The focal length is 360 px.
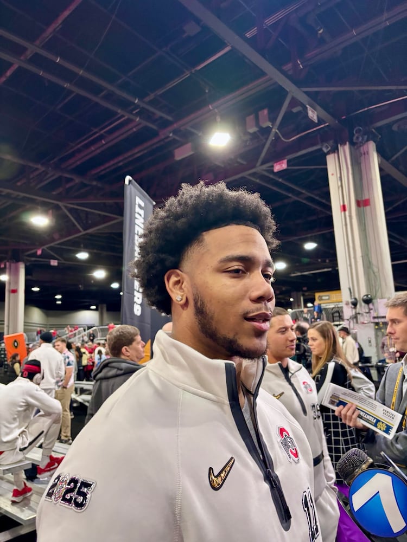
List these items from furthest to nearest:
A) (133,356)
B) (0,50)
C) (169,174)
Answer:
(169,174)
(0,50)
(133,356)

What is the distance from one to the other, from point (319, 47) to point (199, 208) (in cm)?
540

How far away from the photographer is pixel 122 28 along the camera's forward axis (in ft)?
16.2

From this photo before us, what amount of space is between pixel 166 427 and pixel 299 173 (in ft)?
30.0

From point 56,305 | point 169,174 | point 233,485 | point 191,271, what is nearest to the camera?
point 233,485

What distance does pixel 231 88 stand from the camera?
20.1ft

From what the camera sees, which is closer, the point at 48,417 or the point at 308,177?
the point at 48,417

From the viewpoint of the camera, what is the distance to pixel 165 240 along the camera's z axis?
1.15 metres

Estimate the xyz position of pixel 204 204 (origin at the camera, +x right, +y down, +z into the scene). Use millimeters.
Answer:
(3, -209, 1136)

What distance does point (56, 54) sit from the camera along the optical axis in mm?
5016

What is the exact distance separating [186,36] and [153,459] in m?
5.59

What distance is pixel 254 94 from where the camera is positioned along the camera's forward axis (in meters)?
6.18

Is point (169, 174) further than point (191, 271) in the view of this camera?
Yes

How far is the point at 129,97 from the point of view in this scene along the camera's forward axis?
5.86m

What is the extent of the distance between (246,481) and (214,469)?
0.09m

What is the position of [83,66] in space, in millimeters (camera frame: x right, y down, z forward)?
(-1800, -3067, 5445)

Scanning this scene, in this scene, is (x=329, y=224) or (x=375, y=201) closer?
(x=375, y=201)

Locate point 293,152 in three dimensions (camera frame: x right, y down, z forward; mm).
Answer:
(1821, -2401, 7332)

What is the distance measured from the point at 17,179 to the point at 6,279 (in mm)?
6811

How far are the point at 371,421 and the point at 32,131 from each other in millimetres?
7781

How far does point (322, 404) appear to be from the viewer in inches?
84.5

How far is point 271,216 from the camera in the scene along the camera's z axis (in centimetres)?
130

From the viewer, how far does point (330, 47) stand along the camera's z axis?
518cm
